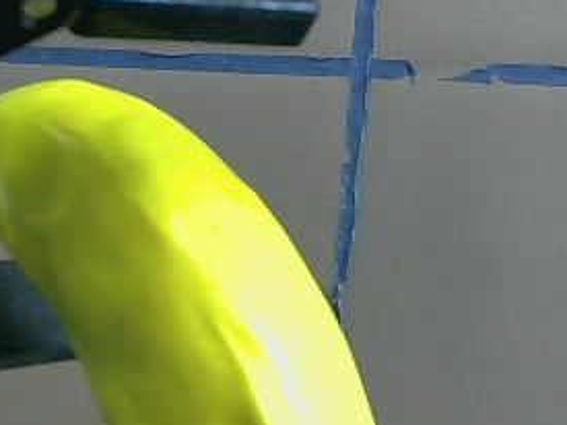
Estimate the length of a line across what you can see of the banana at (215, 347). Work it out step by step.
True span ≈ 3.7 cm
Endpoints: (102, 417), (318, 284)
Apparent span = √((318 - 102)² + (417 - 284)²) = 254 px
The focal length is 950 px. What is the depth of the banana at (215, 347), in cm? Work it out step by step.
Depth = focal length · true span / apparent span = 950 · 3.7 / 254 = 13.8 cm
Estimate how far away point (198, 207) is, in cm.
13.7
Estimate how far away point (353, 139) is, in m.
0.451
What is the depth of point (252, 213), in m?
0.139
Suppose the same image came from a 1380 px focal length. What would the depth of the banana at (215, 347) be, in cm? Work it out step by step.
Depth = focal length · true span / apparent span = 1380 · 3.7 / 254 = 20.1 cm
